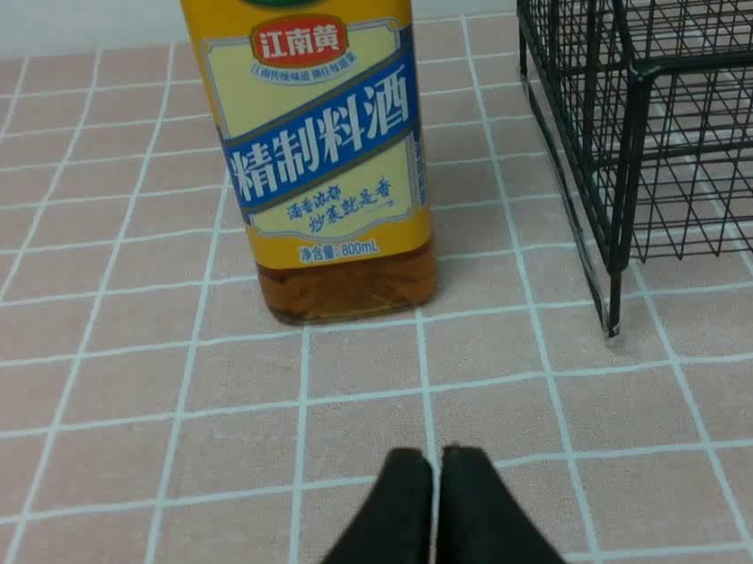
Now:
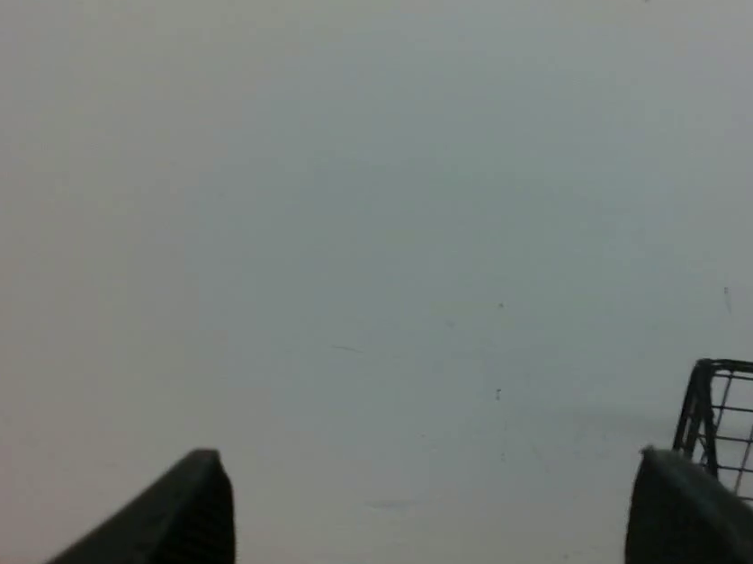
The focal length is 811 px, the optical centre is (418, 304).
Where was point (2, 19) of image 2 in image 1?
out of view
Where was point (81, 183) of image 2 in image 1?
out of view
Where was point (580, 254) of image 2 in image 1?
out of view
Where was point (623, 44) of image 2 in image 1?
out of view
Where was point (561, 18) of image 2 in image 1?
out of view
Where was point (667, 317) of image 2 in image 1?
out of view
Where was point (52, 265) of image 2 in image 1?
out of view
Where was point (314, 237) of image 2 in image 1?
out of view
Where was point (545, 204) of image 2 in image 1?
out of view
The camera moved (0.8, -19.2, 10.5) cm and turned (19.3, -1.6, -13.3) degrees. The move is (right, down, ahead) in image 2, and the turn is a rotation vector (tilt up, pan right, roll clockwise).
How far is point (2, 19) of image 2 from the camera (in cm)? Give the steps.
Same point in image 1: out of view, so can't triangulate
Depth by eye ≈ 37.2 cm
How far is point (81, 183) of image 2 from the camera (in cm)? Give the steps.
Same point in image 1: out of view, so can't triangulate
Depth by eye ≈ 39.9 cm
